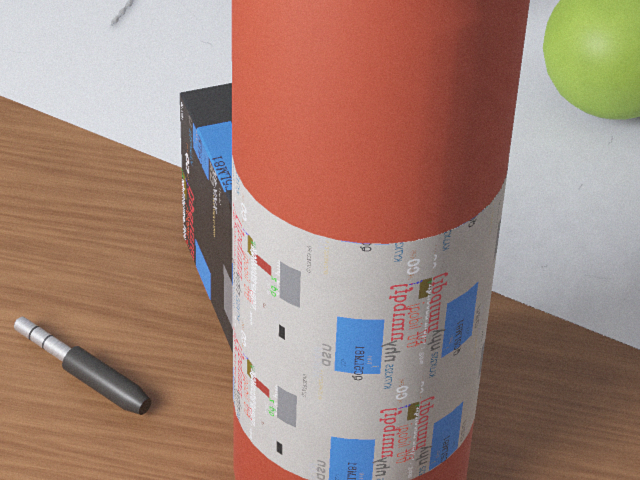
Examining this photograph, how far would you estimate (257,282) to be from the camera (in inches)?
22.64

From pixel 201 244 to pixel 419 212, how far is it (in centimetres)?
21.3

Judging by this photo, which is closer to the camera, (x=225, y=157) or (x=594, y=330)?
(x=225, y=157)

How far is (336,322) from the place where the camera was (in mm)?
564

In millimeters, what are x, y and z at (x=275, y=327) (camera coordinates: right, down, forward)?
(-14, 28, 580)

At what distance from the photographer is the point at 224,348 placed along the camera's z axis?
28.32 inches

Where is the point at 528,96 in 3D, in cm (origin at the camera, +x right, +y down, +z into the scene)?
(9.8, -6.7, 84.3)

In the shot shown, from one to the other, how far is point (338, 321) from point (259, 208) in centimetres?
4.4

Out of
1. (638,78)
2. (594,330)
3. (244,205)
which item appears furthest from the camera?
(638,78)

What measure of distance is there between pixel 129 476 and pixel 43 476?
3.2 cm

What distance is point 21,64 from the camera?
850 mm

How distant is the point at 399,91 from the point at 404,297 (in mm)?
82

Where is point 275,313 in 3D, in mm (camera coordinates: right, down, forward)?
(-14, 24, 576)

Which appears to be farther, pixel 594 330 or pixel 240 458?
pixel 594 330

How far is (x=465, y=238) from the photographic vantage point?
0.553m

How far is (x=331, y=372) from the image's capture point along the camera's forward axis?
580 millimetres

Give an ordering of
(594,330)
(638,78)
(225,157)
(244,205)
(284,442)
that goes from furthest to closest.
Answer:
(638,78) → (594,330) → (225,157) → (284,442) → (244,205)

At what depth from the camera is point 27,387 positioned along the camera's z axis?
701 millimetres

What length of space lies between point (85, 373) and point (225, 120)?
11.2cm

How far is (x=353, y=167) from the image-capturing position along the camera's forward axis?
1.706 ft

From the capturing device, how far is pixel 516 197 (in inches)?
31.13

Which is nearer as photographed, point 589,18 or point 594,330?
point 594,330

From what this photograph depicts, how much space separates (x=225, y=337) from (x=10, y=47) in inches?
8.58
